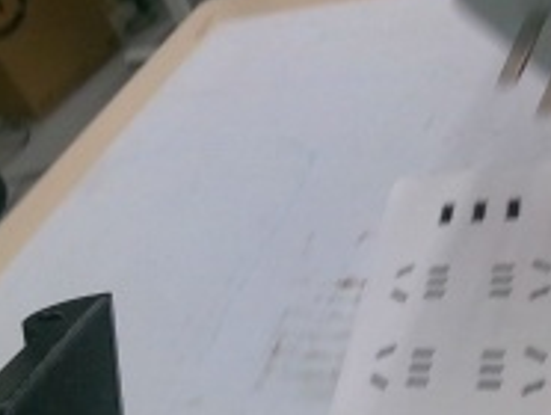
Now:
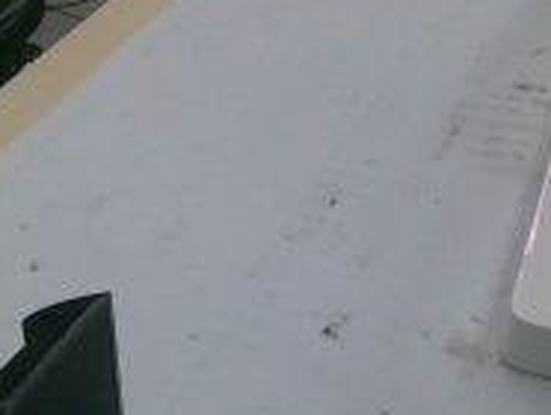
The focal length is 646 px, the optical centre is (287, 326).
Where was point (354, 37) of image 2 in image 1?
[191, 245]
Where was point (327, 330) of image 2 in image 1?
out of view
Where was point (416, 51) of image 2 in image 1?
[247, 254]
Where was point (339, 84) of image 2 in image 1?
[173, 306]
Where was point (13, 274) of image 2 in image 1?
out of view
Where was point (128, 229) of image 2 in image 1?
out of view
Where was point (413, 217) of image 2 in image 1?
out of view
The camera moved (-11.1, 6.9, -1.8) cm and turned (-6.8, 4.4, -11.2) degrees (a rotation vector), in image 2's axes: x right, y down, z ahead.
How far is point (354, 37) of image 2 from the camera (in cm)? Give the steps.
In image 1: (191, 245)
Lens distortion: small
Without the rotation = (191, 245) rotated by (6.8, -4.4, 11.2) degrees = (163, 141)
Parallax in x = 163 − 354 = -191 px
Pixels from centre = 163 − 287 = -124 px
Depth = (focal length × move right − pixels from centre × move ahead) ÷ parallax = (646 × (-11.1) − (-124) × (-1.8)) ÷ (-191) = (-7170.6 − 223.2) ÷ (-191) = -7393.8 ÷ (-191) = 38.7 cm
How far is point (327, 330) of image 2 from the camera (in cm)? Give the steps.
In image 1: out of view, so can't triangulate
Depth by eye ≈ 26.4 cm
